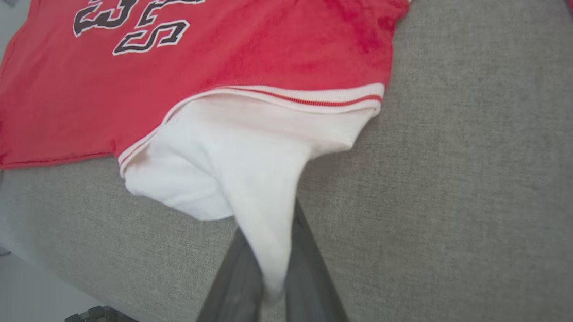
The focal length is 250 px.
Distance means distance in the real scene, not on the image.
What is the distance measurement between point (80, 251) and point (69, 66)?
162 millimetres

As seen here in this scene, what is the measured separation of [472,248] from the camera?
0.342 ft

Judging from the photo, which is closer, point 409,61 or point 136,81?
point 409,61

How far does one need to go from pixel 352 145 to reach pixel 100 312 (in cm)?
48.3

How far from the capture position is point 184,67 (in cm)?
16.9

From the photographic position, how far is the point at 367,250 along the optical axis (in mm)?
118

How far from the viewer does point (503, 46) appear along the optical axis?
0.118 m

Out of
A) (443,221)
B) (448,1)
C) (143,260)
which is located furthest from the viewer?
(143,260)

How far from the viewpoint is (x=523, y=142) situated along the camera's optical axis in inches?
4.21

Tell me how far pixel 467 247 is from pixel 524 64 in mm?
87

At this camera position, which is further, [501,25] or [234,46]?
[234,46]

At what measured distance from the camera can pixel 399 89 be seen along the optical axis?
12.7 centimetres

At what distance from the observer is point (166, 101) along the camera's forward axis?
0.537 ft

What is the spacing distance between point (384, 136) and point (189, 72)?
5.00 inches

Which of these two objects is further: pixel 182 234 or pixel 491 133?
pixel 182 234

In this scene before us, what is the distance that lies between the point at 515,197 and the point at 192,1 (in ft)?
0.756

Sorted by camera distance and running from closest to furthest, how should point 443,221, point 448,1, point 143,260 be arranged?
point 443,221 < point 448,1 < point 143,260

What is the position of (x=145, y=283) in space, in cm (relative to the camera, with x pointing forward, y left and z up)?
(16.1, 9.1, -7.9)

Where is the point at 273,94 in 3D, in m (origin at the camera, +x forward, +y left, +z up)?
(0.136, 0.007, 0.036)

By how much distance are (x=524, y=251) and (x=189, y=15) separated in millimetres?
235

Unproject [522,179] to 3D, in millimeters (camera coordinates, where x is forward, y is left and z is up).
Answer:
(104, -99, -8)

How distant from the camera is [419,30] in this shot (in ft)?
0.429

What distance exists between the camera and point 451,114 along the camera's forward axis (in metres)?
0.118
